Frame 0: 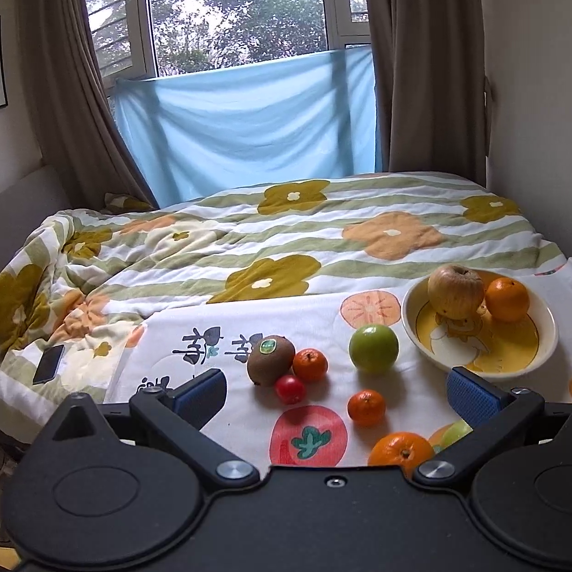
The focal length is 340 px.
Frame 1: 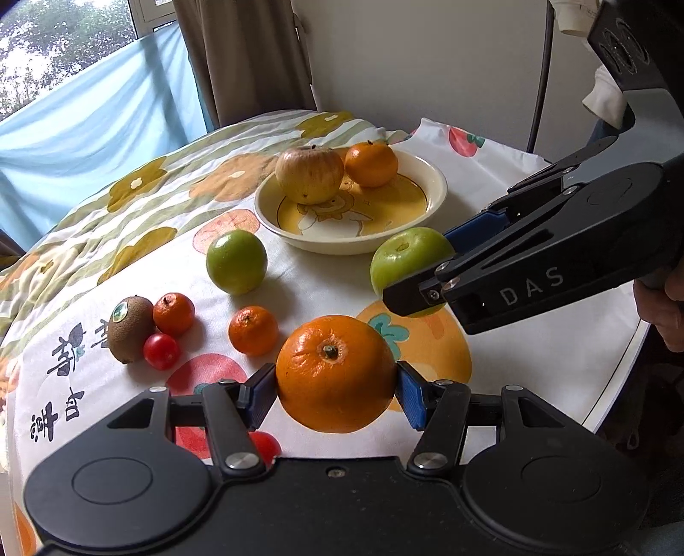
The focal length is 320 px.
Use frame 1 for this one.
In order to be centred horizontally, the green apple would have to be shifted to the right.
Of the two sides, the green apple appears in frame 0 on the right.
